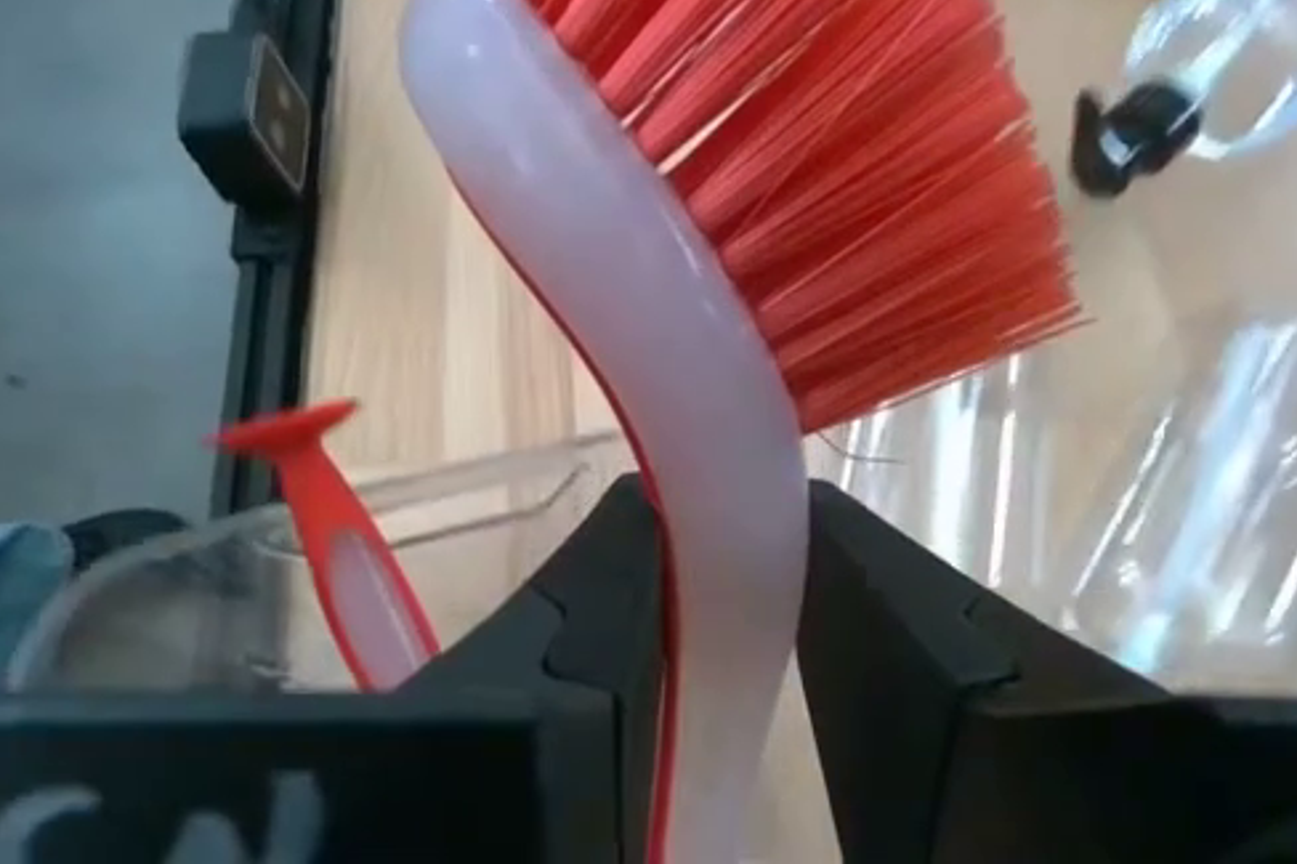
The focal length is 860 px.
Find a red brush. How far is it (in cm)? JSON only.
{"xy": [721, 105], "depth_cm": 7.9}
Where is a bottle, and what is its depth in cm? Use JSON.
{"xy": [1253, 38], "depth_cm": 33.4}
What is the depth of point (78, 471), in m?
1.082
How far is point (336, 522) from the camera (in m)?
0.175
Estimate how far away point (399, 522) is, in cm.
28.9
